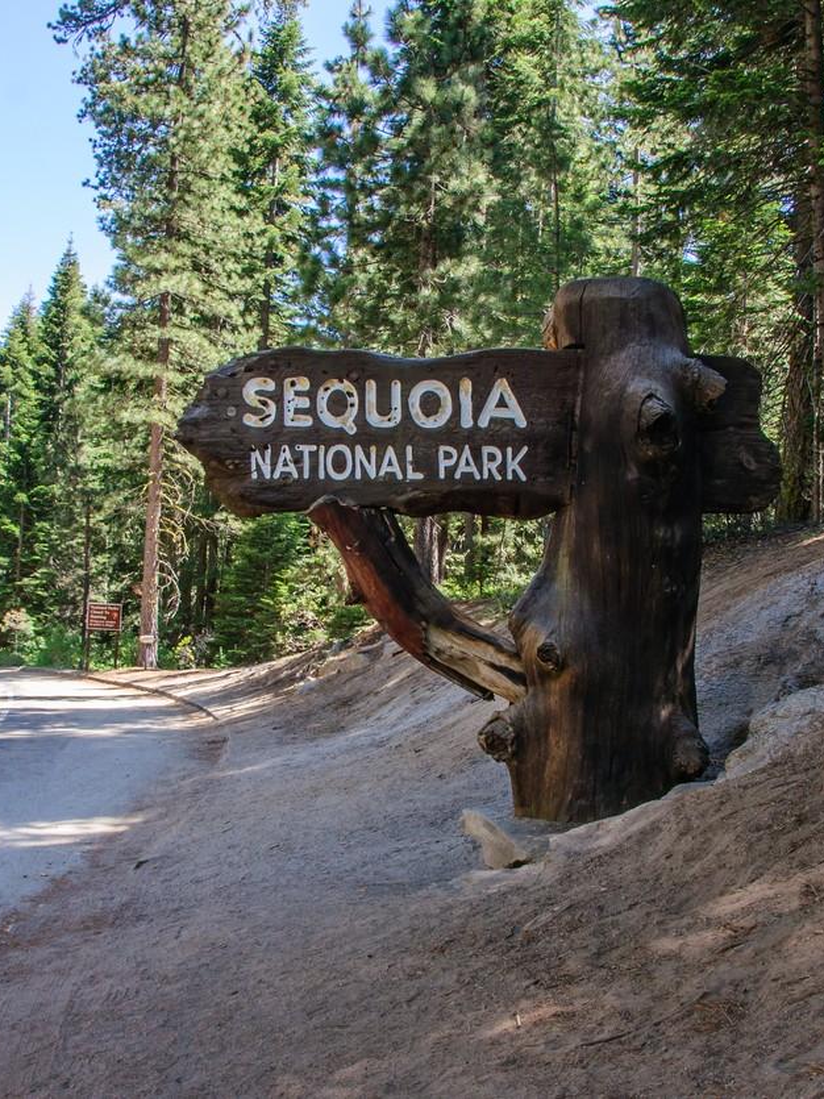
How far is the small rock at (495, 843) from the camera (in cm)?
519.1
